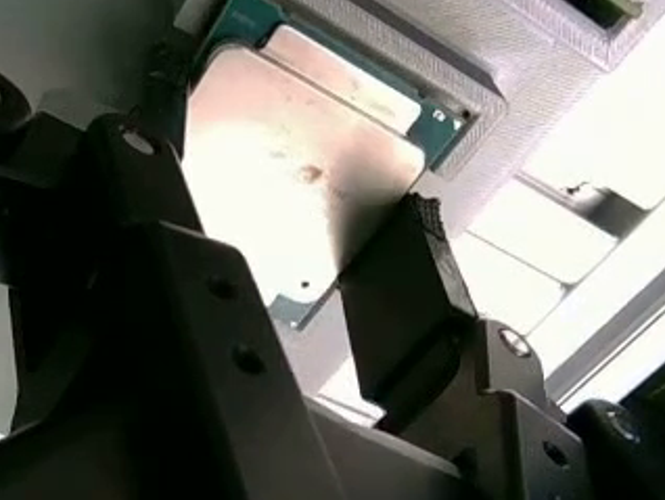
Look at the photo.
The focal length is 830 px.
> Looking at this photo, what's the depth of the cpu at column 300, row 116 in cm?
approximately 14.6 centimetres
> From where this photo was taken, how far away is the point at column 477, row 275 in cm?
approximately 19.5 centimetres
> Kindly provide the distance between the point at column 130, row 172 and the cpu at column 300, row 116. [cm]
approximately 4.7 centimetres
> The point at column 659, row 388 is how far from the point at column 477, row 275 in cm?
approximately 130.8 centimetres
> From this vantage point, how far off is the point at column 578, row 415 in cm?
approximately 12.6 centimetres
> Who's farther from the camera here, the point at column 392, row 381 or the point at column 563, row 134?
the point at column 563, row 134
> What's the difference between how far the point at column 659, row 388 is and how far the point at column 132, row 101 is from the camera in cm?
approximately 123.4 centimetres
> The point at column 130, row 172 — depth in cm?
approximately 10.5 centimetres
